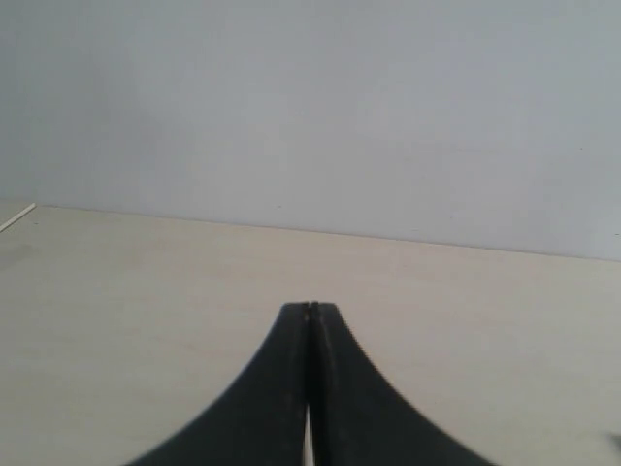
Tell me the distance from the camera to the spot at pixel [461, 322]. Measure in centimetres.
51.4 centimeters
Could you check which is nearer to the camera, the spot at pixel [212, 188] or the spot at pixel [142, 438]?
the spot at pixel [142, 438]
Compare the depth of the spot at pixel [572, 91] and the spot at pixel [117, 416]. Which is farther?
the spot at pixel [572, 91]
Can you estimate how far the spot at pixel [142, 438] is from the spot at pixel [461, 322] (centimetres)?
33.1 centimeters
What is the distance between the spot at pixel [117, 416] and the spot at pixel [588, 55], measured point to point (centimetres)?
58.8 centimeters
